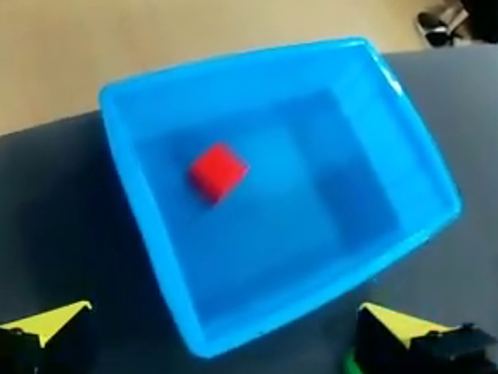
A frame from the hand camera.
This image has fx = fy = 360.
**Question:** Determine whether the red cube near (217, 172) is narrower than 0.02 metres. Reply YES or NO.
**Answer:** NO

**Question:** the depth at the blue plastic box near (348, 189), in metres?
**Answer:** 0.300 metres.

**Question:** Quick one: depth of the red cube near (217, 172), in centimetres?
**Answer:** The camera is 24.6 centimetres from the red cube near (217, 172).

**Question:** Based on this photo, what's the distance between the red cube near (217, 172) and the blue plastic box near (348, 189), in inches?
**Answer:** Straight line: 4.9 inches.

